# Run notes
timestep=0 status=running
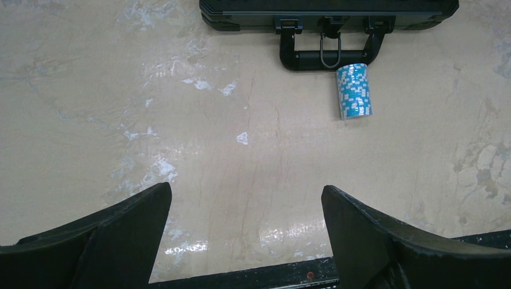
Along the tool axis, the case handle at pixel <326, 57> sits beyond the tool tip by twenty-four centimetres.
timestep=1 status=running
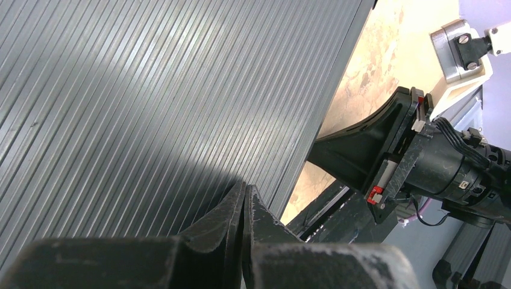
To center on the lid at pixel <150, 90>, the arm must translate left.
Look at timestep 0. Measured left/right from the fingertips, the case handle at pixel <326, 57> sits ten centimetres right.
